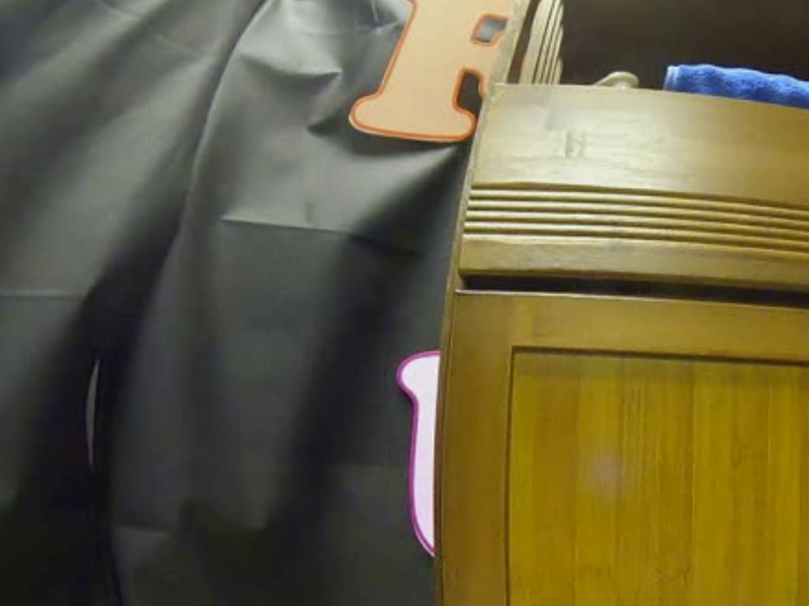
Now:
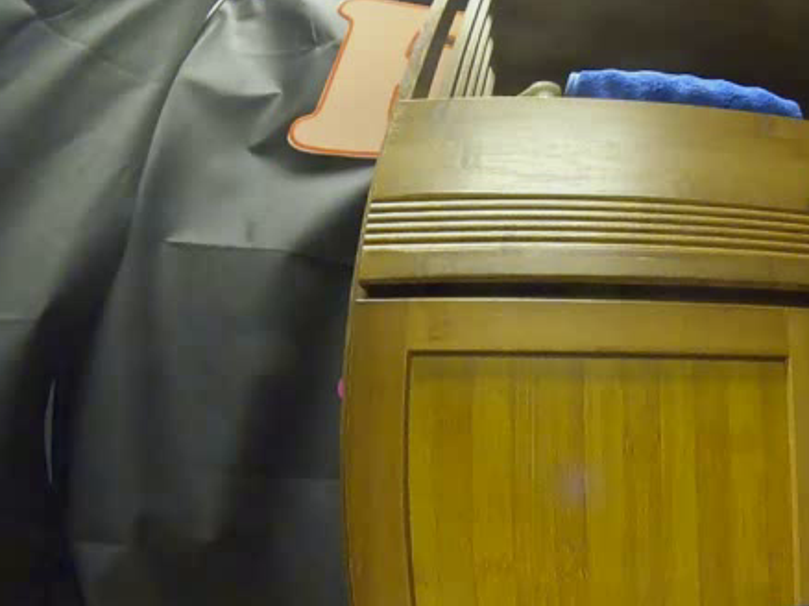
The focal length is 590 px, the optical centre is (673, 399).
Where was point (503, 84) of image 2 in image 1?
[572, 73]
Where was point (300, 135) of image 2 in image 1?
[362, 117]
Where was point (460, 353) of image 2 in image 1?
[566, 351]
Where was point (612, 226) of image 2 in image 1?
[718, 226]
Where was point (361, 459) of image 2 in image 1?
[458, 457]
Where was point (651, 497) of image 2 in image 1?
[754, 503]
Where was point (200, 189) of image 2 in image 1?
[257, 167]
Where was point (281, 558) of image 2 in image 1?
[332, 547]
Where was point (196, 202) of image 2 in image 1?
[253, 180]
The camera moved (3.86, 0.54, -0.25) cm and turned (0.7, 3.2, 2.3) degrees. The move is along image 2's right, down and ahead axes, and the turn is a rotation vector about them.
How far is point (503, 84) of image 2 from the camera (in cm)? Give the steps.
Match in image 1: (572, 73)
Lens distortion: too large to triangulate
Estimated depth: about 70.6 cm
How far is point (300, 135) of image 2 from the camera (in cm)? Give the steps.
Match in image 1: (362, 117)
Lens distortion: too large to triangulate
Estimated depth: about 56.6 cm
